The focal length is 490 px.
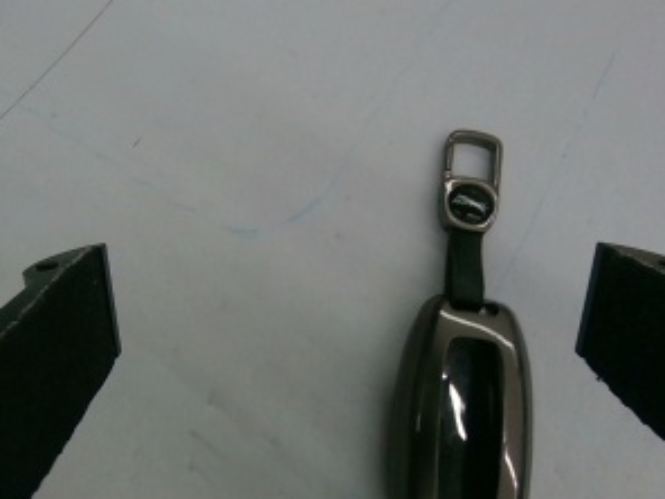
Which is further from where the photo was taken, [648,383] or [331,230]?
[331,230]

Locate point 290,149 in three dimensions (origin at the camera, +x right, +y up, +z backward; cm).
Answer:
(-1.6, 3.9, -18.9)

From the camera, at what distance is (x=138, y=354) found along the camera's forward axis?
162 mm

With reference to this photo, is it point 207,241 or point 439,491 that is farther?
point 207,241

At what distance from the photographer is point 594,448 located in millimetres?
164

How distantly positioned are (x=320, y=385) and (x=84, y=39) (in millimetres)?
174

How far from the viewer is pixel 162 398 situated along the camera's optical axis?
15.8 centimetres

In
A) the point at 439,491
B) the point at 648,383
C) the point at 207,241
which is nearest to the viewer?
the point at 648,383

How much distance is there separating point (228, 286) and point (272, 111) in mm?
73

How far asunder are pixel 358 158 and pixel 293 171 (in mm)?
26

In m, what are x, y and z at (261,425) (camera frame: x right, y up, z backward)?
(-0.023, -0.057, -0.158)

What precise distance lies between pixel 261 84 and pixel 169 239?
0.074 metres

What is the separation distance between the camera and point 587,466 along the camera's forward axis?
162 millimetres

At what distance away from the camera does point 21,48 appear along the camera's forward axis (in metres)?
0.196

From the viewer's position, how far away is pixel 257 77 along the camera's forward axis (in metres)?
0.198

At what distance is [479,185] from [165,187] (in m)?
0.116

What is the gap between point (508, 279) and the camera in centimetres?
17.9

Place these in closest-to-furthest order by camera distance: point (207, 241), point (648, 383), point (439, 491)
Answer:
point (648, 383) < point (439, 491) < point (207, 241)

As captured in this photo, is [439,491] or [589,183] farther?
[589,183]

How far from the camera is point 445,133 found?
0.195 m

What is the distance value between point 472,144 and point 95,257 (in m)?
0.153

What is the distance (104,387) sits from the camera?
15.8cm

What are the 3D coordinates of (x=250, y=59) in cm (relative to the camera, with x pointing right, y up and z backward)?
(-3.4, 8.0, -20.1)
